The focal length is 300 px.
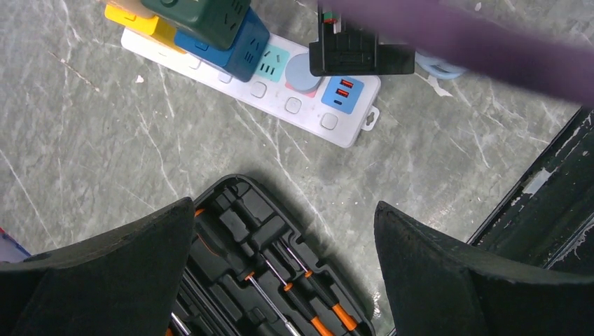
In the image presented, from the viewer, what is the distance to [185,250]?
0.14 m

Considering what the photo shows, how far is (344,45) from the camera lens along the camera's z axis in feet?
0.65

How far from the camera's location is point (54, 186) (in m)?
0.44

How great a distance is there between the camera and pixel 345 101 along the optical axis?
30.5cm

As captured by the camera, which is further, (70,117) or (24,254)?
(24,254)

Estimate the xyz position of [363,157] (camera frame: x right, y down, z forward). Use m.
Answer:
(0.074, -0.014, 0.336)

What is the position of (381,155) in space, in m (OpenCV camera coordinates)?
(0.093, -0.016, 0.331)

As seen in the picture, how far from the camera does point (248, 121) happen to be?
363 millimetres

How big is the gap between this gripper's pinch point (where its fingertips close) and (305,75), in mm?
183

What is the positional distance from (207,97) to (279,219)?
0.568 feet

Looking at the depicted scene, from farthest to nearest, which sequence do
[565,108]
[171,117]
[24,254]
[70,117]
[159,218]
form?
[24,254]
[70,117]
[171,117]
[565,108]
[159,218]

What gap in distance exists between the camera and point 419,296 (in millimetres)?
94

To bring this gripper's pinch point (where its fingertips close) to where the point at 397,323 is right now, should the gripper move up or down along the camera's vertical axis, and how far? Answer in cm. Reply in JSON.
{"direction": "down", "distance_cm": 4.1}

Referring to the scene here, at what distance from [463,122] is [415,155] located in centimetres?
5.8

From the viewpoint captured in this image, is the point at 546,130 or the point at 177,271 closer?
the point at 177,271

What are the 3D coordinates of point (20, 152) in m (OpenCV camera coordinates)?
(-0.411, -0.025, 0.446)

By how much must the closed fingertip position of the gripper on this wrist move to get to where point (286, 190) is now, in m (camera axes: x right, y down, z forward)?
(-0.006, 0.007, 0.210)

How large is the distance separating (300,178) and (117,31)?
1.018 feet

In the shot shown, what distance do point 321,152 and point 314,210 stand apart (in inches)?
2.65

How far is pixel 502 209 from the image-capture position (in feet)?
1.01

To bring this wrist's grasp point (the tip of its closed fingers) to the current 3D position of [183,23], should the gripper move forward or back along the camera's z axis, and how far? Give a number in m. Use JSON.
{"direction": "forward", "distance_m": 0.067}

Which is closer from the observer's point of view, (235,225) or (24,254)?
(235,225)

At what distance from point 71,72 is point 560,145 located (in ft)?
1.95

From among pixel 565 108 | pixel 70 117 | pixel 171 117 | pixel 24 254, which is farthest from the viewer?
pixel 24 254

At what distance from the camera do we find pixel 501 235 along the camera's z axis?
0.31 m

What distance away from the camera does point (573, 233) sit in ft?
0.96

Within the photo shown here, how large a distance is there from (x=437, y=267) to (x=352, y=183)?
26.0cm
